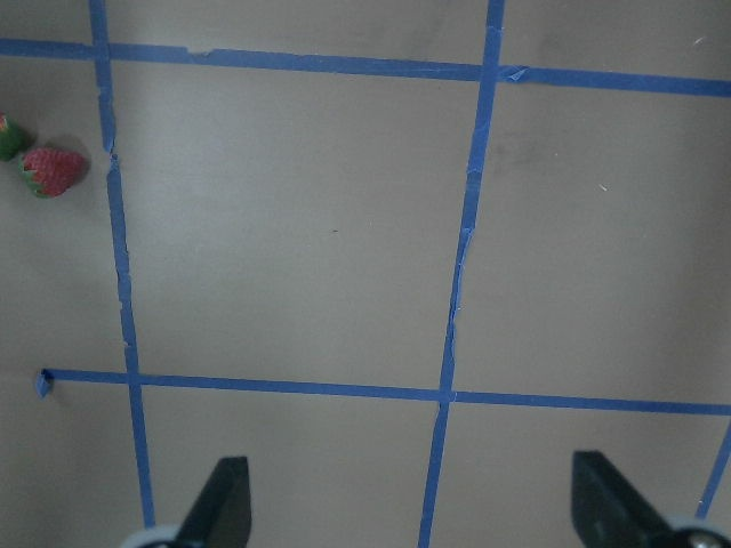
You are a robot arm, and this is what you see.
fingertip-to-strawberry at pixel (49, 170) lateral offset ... left by 217 millimeters
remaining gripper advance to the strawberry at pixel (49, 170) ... 187 millimeters
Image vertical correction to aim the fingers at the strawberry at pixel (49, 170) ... up
